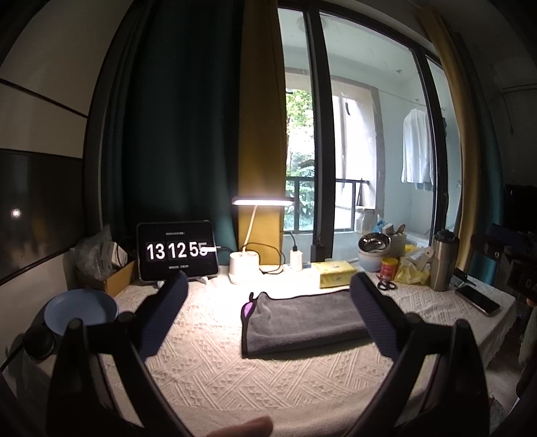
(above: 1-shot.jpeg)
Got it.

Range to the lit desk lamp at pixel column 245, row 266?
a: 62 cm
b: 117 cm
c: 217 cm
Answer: a
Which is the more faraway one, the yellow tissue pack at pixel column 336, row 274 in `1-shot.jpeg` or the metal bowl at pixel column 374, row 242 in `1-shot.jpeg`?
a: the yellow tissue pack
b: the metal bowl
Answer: b
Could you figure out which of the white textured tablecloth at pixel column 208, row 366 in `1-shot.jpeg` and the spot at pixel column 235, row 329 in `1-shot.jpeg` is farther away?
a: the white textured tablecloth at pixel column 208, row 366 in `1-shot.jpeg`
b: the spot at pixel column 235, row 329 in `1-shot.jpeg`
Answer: b
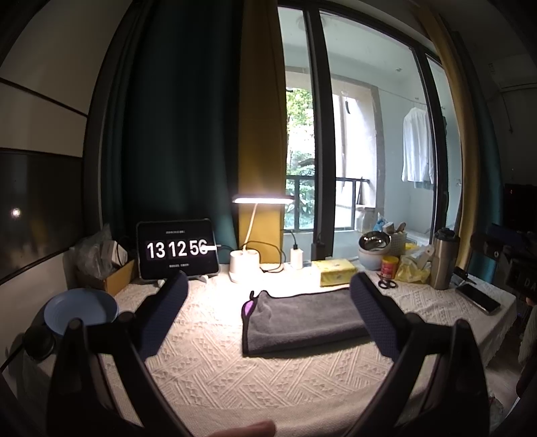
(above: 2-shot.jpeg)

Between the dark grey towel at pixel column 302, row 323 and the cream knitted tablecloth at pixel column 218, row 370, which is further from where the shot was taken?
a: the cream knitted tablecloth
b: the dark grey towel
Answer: b
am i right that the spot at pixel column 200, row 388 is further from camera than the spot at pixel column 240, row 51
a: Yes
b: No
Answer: b
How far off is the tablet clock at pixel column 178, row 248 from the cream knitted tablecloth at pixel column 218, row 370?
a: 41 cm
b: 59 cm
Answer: a
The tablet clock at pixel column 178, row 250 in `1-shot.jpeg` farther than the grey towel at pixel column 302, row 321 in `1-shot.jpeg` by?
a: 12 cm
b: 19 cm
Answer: b
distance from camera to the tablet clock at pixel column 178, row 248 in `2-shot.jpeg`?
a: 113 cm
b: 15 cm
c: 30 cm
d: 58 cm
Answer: d
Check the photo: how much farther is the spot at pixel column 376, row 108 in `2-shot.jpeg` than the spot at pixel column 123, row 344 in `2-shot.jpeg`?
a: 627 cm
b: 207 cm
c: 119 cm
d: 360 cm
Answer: b
